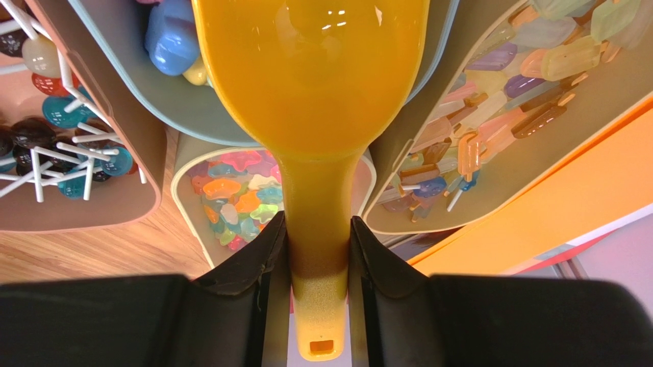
Of the surface at (460, 263) and the surface at (578, 16), which sits deeper in the scene?
Answer: The surface at (460, 263)
depth check: the surface at (80, 246) vs the yellow scoop at (310, 69), which is farther
Answer: The surface at (80, 246)
Quick check: how far is the yellow scoop at (310, 69) from the surface at (460, 263)?
Answer: 32.0 cm
Compare the depth of the surface at (160, 88) and the surface at (572, 332); which is closer to the camera?
Answer: The surface at (572, 332)
Distance between the surface at (80, 246) and the surface at (147, 152) please
Answer: 20.8 cm
How far away from the viewer does the surface at (504, 264) sit?
Answer: 39.1 cm
Need depth of the surface at (147, 152) from the camera.
Answer: 14.1 cm
